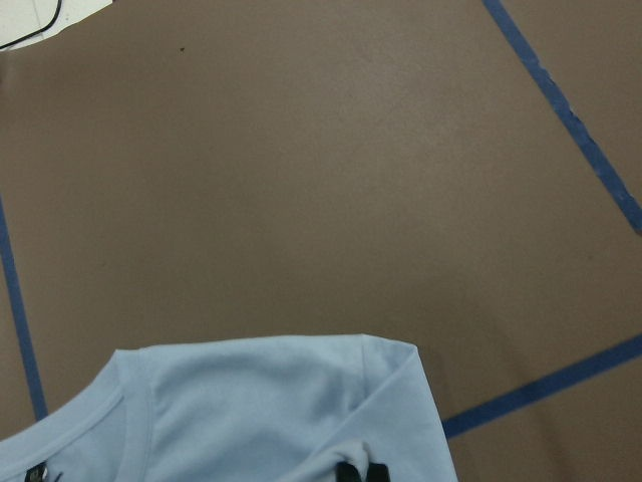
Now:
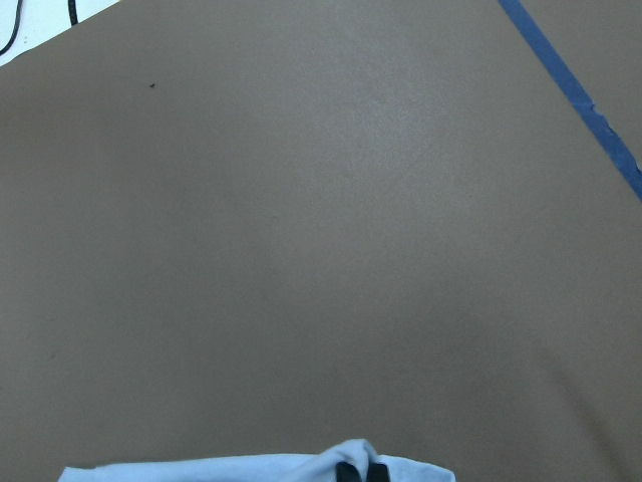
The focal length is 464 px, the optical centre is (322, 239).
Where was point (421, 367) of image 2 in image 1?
[393, 266]
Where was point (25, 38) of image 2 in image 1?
[67, 15]
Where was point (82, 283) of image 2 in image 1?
[125, 208]
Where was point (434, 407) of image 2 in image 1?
[402, 296]
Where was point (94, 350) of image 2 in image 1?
[135, 259]
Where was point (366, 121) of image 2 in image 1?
[356, 75]
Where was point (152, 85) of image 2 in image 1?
[182, 49]
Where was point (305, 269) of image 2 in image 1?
[304, 194]
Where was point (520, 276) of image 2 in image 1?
[474, 196]
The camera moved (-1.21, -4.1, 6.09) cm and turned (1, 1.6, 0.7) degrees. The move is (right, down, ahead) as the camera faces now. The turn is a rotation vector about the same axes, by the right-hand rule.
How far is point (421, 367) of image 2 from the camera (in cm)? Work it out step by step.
Match in image 1: (393, 266)
Lens distortion: small
Corrected for the turn = (393, 266) rotated by (-1, -1.6, -0.7) degrees = (380, 273)
Disparity in y = 273 - 367 = -94 px
Pixels from centre = 273 - 239 = 34 px
Depth = (focal length · move down - pixels from centre · move ahead) / disparity = (464 · (-4.1) - 34 · 6.09) / (-94) = (-1902.4 - 207.06) / (-94) = -2109.46 / (-94) = 22.4 cm
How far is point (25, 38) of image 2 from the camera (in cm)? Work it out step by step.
Match in image 1: (67, 15)
Lens distortion: small
Corrected for the turn = (67, 15) rotated by (-1, -1.6, -0.7) degrees = (49, 25)
Disparity in x = 49 - 25 = 24 px
Pixels from centre = 49 - 322 = -273 px
Depth = (focal length · move right - pixels from centre · move ahead) / disparity = (464 · (-1.21) - (-273) · 6.09) / 24 = (-561.44 - (-1662.57)) / 24 = 1101.13 / 24 = 45.9 cm
